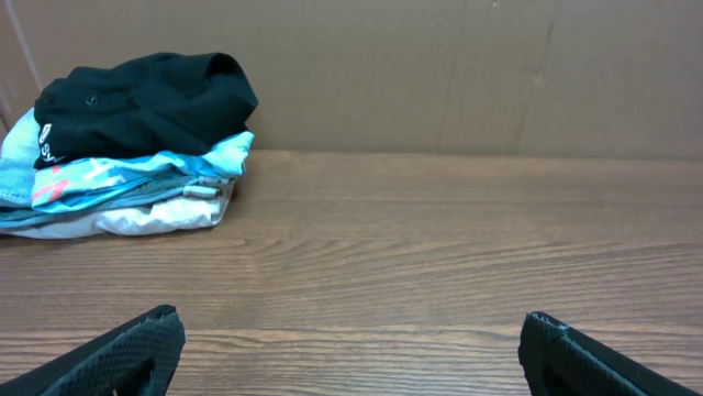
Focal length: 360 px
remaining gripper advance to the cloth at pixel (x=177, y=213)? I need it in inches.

It's 10.6 in.

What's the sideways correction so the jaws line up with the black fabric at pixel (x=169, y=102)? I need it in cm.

20.6 cm left or so.

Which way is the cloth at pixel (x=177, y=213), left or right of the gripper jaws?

Confirmed: left.

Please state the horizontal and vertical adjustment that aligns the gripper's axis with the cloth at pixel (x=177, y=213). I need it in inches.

You'd move 7.5 in left and 4.4 in down.

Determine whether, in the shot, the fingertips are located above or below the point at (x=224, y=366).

In the shot, the fingertips are above the point at (x=224, y=366).

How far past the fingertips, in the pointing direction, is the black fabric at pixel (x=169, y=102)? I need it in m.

Estimated 0.335 m.

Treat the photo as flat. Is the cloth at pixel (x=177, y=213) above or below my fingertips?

The cloth at pixel (x=177, y=213) appears above the fingertips in the photo.

